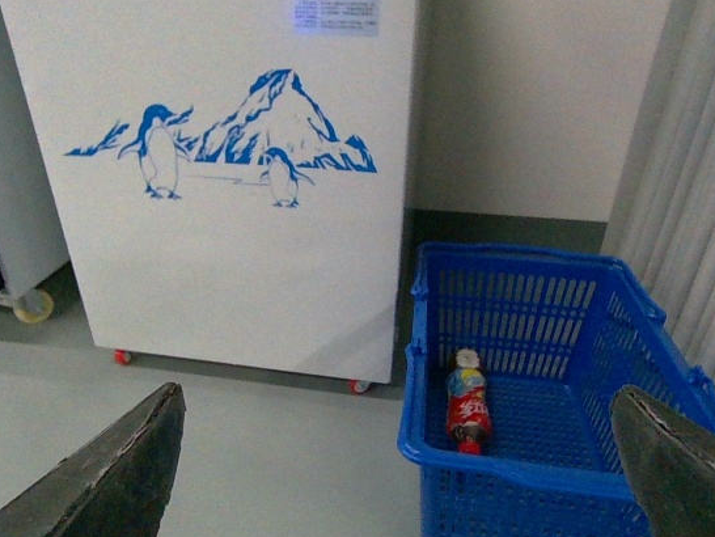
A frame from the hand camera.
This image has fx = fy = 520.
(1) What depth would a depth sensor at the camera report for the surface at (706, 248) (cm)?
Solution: 73.0 cm
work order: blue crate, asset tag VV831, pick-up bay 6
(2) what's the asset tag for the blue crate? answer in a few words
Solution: VV831
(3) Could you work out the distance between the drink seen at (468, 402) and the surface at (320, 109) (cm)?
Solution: 47.7 cm
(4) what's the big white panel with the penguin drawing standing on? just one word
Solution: floor
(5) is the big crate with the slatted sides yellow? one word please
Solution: no
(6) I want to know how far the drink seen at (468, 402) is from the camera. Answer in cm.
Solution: 79.1 cm
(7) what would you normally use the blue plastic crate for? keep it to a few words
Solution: holding and carrying things
